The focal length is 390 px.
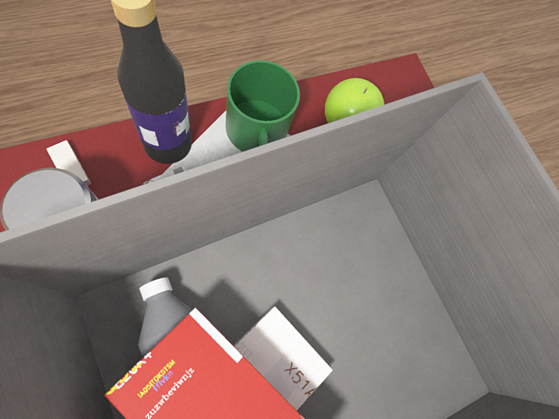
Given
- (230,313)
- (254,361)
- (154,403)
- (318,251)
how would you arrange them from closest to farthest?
(154,403) → (254,361) → (230,313) → (318,251)

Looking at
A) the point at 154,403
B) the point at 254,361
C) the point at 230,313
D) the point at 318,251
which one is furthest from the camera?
the point at 318,251

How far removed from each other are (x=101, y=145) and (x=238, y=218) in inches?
8.31

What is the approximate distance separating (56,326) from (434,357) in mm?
403

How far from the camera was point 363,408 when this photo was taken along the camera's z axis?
1.423 ft

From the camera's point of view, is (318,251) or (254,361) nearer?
(254,361)

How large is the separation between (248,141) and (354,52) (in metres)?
1.249

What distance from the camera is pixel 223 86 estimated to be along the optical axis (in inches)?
55.51

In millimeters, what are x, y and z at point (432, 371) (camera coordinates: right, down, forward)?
(179, 189, 458)

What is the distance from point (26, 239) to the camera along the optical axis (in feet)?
0.776

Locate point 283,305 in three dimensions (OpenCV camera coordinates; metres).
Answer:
(0.004, 0.111, 0.454)

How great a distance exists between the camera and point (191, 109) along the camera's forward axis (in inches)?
20.27

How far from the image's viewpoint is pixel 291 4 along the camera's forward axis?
1573mm

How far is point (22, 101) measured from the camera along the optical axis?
127.5 centimetres

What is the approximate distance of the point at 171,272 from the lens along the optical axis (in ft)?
1.461

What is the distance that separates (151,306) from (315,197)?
0.715 ft

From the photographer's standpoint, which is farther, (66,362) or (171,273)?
(171,273)

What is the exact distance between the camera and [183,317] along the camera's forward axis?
37.9 centimetres

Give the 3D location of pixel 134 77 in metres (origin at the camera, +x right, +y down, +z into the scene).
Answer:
(-0.125, -0.114, 0.338)

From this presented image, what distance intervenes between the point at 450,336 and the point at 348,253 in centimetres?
15.8

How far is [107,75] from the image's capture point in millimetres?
1351

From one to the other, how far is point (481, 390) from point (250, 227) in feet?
1.092

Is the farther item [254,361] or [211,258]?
[211,258]
